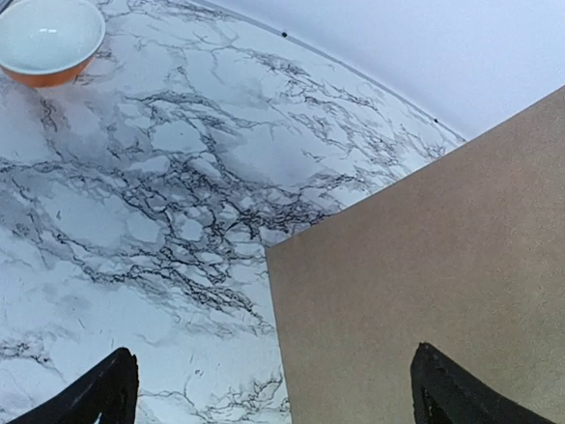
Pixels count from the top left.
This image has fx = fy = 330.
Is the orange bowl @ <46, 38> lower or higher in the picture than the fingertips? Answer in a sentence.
In the picture, the orange bowl @ <46, 38> appears higher than the fingertips.
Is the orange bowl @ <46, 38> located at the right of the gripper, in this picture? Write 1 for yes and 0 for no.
0
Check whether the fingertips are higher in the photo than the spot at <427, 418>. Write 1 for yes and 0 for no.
1.
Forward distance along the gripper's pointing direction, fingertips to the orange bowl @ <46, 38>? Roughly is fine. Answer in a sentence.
The remaining forward travel before the fingers are even with the orange bowl @ <46, 38> is 10in.
